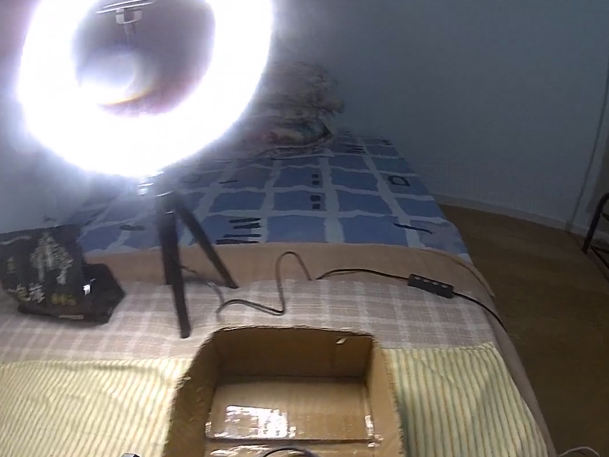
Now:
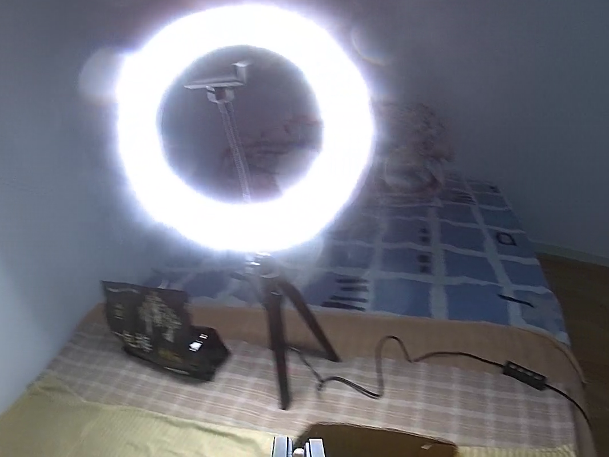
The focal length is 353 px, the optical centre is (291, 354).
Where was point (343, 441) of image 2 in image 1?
[252, 348]
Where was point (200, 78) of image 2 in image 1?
[111, 2]
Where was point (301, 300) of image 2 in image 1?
[196, 224]
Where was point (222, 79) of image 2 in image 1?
[133, 1]
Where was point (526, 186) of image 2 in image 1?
[419, 141]
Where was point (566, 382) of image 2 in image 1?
[475, 291]
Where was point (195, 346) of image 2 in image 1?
[89, 287]
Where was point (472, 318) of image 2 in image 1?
[369, 243]
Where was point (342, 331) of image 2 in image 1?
[238, 258]
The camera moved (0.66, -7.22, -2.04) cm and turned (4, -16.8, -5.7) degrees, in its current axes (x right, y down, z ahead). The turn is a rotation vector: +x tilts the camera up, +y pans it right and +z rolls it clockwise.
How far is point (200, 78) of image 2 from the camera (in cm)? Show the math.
Same point in image 1: (111, 2)
Lens distortion: too large to triangulate
Depth by eye ≈ 24.6 cm
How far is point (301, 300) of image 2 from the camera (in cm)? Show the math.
Same point in image 1: (196, 224)
Lens distortion: too large to triangulate
Depth by eye ≈ 45.5 cm
